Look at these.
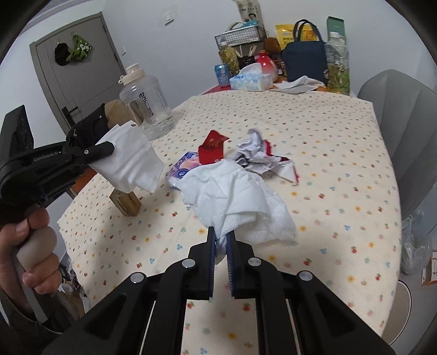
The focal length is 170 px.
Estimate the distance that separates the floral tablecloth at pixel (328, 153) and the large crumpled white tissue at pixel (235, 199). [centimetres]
20.8

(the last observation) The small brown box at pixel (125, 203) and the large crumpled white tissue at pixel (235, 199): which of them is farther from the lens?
small brown box

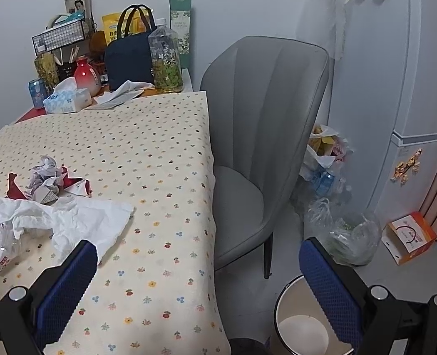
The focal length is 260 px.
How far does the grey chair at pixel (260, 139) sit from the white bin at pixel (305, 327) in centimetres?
61.5

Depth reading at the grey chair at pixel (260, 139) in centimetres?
78.8

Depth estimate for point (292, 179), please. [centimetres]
61.6

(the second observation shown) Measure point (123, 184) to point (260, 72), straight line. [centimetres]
57.3

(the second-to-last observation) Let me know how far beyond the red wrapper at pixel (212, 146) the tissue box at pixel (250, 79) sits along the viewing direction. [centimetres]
23.8

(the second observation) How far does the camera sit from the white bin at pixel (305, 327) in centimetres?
66.4

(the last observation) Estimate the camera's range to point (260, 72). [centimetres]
74.8

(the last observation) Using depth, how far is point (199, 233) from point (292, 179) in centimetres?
37.7

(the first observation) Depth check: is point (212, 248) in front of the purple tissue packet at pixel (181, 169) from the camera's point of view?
Yes

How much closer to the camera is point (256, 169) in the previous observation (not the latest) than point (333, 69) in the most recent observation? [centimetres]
92.0

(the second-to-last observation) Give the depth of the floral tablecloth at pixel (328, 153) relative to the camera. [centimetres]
22.9

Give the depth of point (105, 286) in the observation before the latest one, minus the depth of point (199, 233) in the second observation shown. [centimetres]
-14.1

